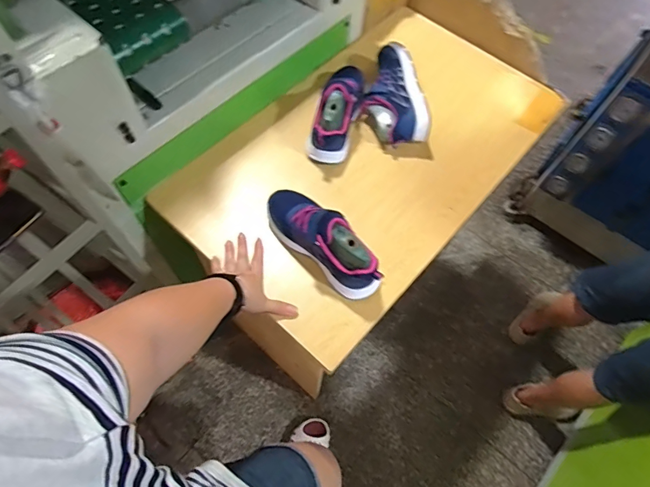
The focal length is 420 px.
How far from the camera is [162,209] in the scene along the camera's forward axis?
2.529ft

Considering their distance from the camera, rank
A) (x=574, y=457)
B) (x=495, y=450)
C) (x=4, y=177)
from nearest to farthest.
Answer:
(x=4, y=177) → (x=574, y=457) → (x=495, y=450)

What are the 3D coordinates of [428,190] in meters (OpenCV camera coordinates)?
(0.201, -0.104, 0.824)

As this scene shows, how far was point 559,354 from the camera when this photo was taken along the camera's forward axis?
145.4cm

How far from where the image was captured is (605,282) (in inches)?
39.59

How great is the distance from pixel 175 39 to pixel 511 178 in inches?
57.33

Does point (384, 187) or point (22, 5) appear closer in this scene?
point (22, 5)

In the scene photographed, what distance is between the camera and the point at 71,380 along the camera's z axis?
0.798 feet

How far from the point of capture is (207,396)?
52.84 inches

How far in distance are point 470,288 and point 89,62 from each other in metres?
1.43

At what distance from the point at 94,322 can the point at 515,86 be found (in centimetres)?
97.3

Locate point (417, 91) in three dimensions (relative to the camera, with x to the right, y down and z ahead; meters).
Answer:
(0.180, -0.295, 0.819)

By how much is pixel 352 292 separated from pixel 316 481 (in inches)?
12.43

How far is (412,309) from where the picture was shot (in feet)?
4.90

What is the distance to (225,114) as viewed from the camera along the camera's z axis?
0.82 metres

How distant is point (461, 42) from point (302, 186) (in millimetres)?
579

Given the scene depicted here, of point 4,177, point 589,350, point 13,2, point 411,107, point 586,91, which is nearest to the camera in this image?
point 13,2

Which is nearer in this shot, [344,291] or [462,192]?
[344,291]

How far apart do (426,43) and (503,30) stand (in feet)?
0.57

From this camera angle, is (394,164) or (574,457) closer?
(394,164)

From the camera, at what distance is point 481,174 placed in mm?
839

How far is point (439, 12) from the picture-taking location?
101.0cm

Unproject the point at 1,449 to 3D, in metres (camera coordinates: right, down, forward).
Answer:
(-0.141, 0.090, 0.185)
